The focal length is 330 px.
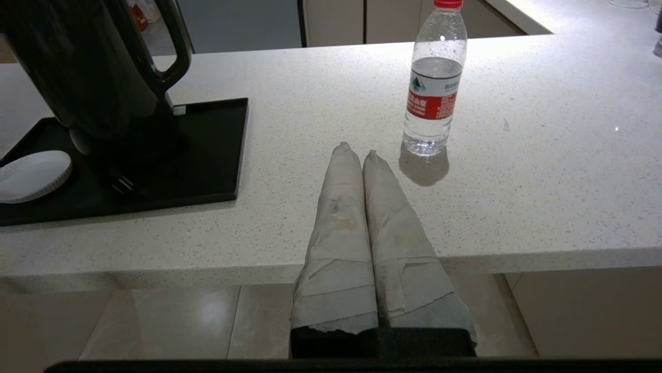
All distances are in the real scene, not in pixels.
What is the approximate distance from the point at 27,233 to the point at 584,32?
3.532ft

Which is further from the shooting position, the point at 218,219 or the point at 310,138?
the point at 310,138

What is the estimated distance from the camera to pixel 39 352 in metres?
0.934

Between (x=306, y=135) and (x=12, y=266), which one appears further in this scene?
(x=306, y=135)

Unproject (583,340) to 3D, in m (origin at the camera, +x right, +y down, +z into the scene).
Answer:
(0.619, 0.375, 0.816)

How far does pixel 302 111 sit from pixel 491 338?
0.893m

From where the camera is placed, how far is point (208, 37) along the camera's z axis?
171.8cm

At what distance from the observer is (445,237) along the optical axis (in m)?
0.364

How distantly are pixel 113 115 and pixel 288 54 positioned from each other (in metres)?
0.420

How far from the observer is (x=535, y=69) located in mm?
624

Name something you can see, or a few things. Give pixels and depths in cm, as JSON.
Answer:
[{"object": "tray", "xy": [217, 151], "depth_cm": 49.2}, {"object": "bottle", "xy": [434, 88], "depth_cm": 39.6}]

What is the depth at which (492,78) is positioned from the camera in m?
0.606

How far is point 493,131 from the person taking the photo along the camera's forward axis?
49.2 centimetres

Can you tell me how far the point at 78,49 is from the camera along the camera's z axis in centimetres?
36.5

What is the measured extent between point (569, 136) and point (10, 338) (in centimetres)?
134.5

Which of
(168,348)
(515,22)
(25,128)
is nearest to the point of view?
(25,128)

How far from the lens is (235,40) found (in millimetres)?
1736

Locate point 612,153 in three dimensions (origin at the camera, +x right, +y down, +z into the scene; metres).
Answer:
(0.381, -0.048, 0.448)
